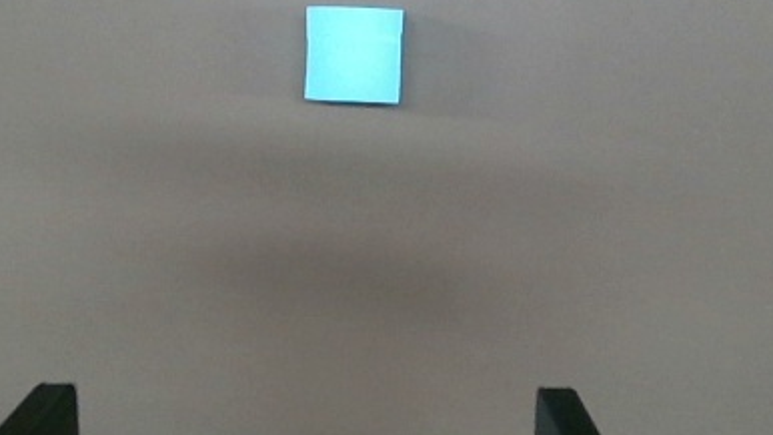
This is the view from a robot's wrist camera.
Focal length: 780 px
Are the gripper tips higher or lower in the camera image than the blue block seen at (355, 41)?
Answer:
Lower.
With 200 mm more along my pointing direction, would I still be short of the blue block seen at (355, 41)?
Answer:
Yes.
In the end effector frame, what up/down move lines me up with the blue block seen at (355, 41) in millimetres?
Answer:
Up by 76 mm.
